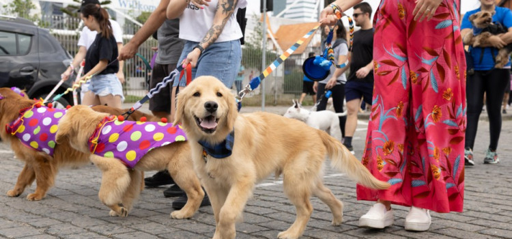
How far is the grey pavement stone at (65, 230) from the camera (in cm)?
379.1
